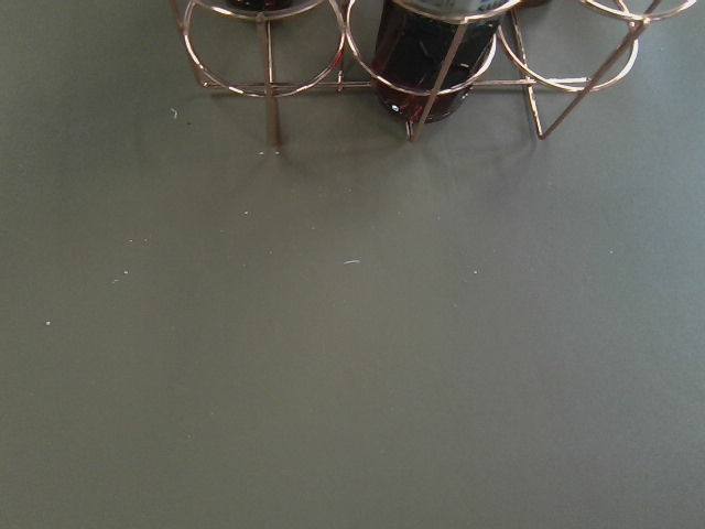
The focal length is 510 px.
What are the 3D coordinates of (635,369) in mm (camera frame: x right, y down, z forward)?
(173, 63, 314)

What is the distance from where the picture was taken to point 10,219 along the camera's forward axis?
0.987 feet

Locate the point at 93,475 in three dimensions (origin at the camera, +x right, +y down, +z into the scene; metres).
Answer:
(-0.137, 0.109, 0.269)

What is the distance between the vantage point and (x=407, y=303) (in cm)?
31.1

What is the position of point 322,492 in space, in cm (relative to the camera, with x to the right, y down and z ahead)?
(-1.7, 12.2, 27.8)

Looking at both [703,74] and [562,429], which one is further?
[703,74]

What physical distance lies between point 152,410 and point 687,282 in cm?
33.8

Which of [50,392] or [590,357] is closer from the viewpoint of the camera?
[50,392]

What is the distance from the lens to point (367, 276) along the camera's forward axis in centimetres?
31.3

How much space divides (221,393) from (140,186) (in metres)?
0.136

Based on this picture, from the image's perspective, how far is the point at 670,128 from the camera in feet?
1.189

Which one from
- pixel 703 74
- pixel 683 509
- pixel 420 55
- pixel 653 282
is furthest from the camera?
pixel 703 74

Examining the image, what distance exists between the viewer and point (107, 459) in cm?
27.1

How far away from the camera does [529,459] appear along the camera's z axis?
11.61 inches

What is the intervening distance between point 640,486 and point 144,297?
308 millimetres

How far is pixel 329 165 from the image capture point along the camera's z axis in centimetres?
33.0

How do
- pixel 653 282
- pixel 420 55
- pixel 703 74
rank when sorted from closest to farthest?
pixel 420 55 < pixel 653 282 < pixel 703 74

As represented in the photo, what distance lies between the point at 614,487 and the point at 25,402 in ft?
1.091

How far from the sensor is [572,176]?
13.56 inches

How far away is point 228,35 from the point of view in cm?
34.7

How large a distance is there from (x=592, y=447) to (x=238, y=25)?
35.2 centimetres

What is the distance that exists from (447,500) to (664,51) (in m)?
0.355

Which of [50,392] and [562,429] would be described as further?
[562,429]
